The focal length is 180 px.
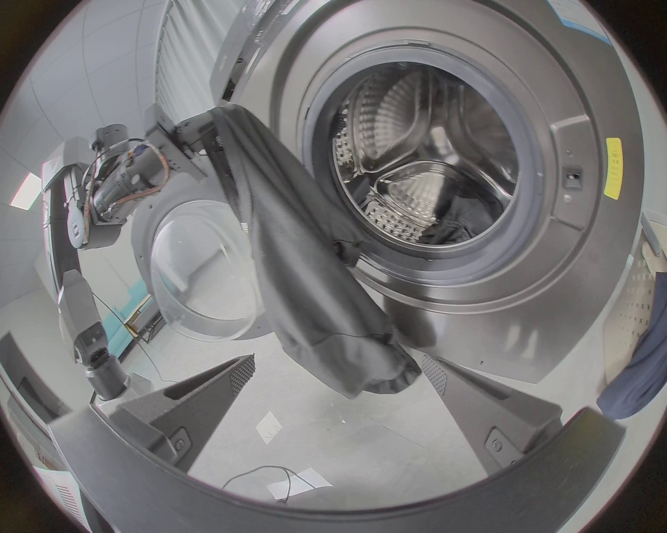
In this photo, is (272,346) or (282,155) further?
(272,346)

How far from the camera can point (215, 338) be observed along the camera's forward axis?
15.15 inches

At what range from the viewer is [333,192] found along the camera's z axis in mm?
333

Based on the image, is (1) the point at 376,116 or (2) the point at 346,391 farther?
(1) the point at 376,116

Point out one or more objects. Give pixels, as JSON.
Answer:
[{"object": "thin dark cable", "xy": [287, 473]}]

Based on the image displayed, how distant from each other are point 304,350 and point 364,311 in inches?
3.73

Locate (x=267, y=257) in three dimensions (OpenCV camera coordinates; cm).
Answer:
(-7.0, -0.9, 18.5)

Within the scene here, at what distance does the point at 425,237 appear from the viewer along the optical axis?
1.500 feet

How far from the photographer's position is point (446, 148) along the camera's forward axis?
0.330m

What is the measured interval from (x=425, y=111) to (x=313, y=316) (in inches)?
18.71

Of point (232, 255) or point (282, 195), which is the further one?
point (232, 255)

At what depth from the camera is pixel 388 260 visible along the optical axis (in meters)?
0.320

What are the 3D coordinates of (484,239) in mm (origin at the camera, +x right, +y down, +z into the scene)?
(233, -41, 227)

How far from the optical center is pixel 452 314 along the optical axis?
0.930 ft

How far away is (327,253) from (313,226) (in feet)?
0.114

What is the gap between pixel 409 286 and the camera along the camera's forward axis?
1.078 feet

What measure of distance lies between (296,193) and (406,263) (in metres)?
0.226

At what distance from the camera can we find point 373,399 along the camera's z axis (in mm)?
413
